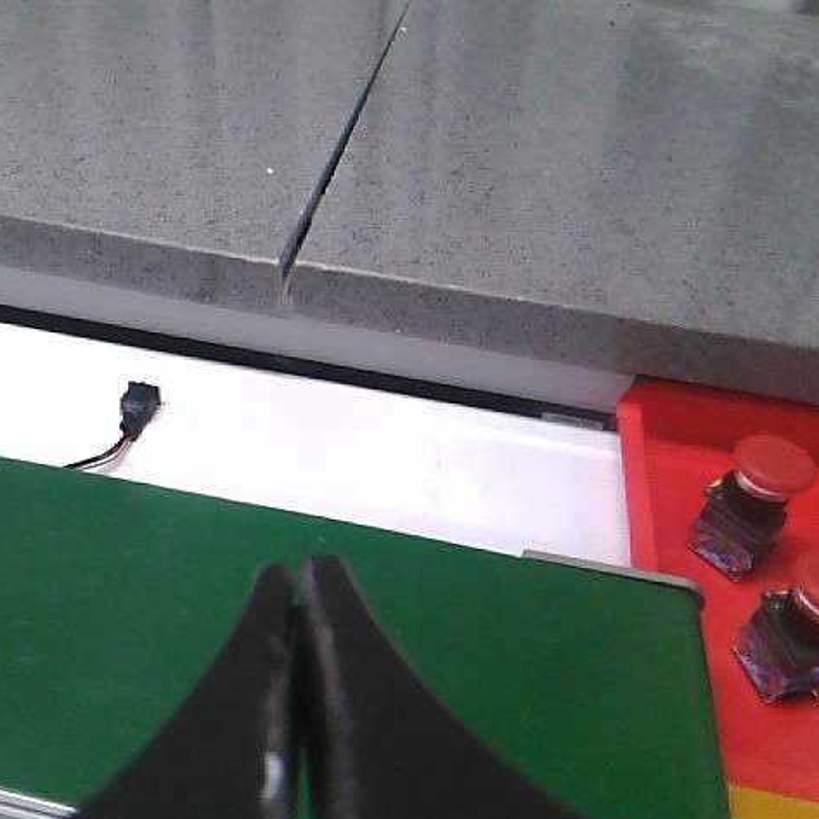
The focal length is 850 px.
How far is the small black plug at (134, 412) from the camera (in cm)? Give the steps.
Real span ≈ 3.4 cm
Edge pixels: (125, 432), (148, 385)
Span in pixels = √((148 - 125)² + (432 - 385)²) = 52 px
Depth = focal length × real span / span in pixels = 850 × 3.4 / 52 = 55.6 cm
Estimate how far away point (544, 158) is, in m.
0.625
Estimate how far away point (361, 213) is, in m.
0.555
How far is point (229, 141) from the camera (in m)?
0.621
